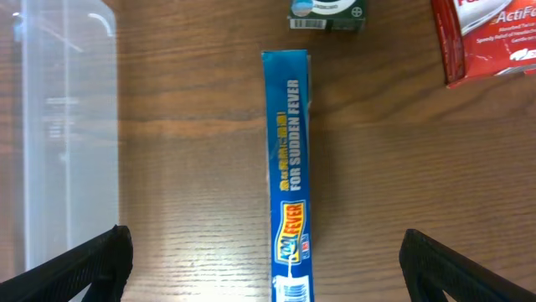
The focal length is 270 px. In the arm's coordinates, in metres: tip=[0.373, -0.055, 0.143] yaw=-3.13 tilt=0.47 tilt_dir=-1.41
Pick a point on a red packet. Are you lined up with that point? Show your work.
Red packet: pixel (490, 38)
Spot straight below the gripper: (273, 218)
Error right in the image: about 0.158 m
Error up in the image: about 0.121 m
Image right, in the arm's axes = (cos(yaw), sin(yaw)) = (cos(-3.13), sin(-3.13)) = (-1.000, -0.012)
Image up, in the arm's axes = (-sin(yaw), cos(yaw)) = (0.012, -1.000)
Move = error right * image right + error up * image up = 0.158 * (-1.000, -0.012) + 0.121 * (0.012, -1.000) = (-0.157, -0.123) m
New position = tip + move = (0.373, -0.055) + (-0.157, -0.123) = (0.216, -0.178) m
Length of the move = sqrt((-0.157)^2 + (-0.123)^2) = 0.199 m
Lined up (within 0.02 m)? 0.199 >= 0.02, so no
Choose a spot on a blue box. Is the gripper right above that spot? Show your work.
Blue box: pixel (289, 168)
Spot straight below the gripper: (273, 218)
Error right in the image: about 0.008 m
Error up in the image: about 0.027 m
Image right, in the arm's axes = (cos(yaw), sin(yaw)) = (cos(-3.13), sin(-3.13)) = (-1.000, -0.012)
Image up, in the arm's axes = (-sin(yaw), cos(yaw)) = (0.012, -1.000)
Move = error right * image right + error up * image up = 0.008 * (-1.000, -0.012) + 0.027 * (0.012, -1.000) = (-0.008, -0.027) m
New position = tip + move = (0.373, -0.055) + (-0.008, -0.027) = (0.365, -0.082) m
Length of the move = sqrt((-0.008)^2 + (-0.027)^2) = 0.028 m
Lined up (within 0.02 m)? 0.028 >= 0.02, so no
